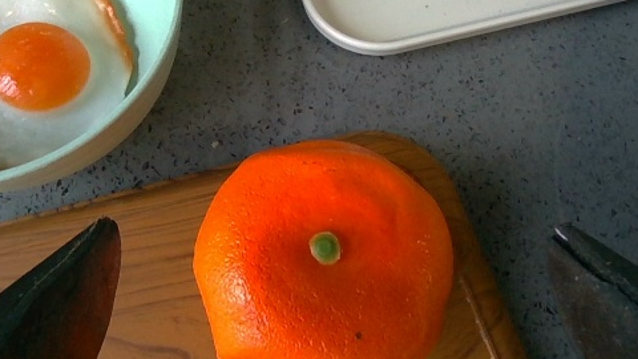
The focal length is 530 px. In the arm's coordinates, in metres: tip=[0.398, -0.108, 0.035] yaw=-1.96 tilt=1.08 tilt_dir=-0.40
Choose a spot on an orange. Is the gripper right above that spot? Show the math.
Orange: at (322, 265)
Going straight down, the gripper lands at: (310, 283)
Offset right in the image ≈ 0.003 m
Offset up in the image ≈ 0.004 m
Image right, in the arm's axes = (cos(yaw), sin(yaw)) = (cos(-1.96), sin(-1.96)) = (-0.379, -0.925)
Image up, in the arm's axes = (-sin(yaw), cos(yaw)) = (0.925, -0.379)
Move = offset right · image right + offset up · image up = 0.003 · (-0.379, -0.925) + 0.004 · (0.925, -0.379) = (0.003, -0.004) m
Goal = tip + move = (0.398, -0.108) + (0.003, -0.004) = (0.401, -0.112) m
Distance to move = √(0.003² + (-0.004)²) = 0.005 m
Lined up (within 0.02 m)? 0.005 < 0.02, so yes
